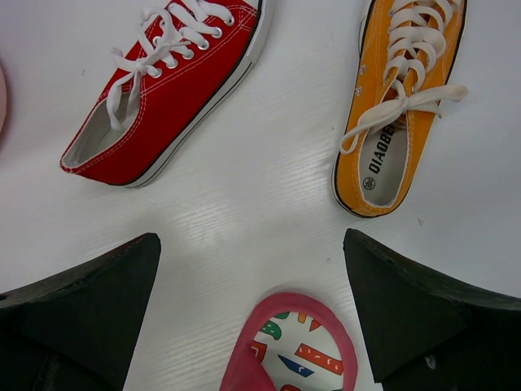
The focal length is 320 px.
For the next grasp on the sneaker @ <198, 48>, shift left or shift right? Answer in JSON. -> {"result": "left"}
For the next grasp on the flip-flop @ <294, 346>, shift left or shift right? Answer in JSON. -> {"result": "right"}
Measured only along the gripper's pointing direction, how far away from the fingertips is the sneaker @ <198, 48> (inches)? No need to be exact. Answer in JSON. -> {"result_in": 7}
